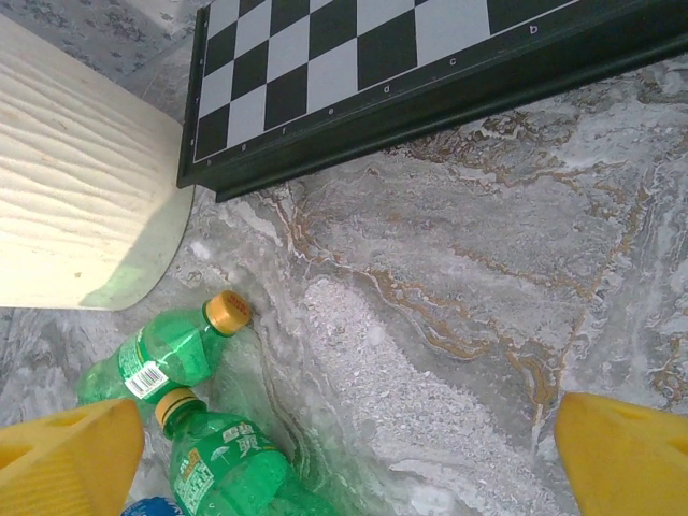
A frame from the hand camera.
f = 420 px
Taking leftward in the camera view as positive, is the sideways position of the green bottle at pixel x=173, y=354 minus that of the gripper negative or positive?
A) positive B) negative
A)
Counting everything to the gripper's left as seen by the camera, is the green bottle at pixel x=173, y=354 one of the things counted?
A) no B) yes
B)
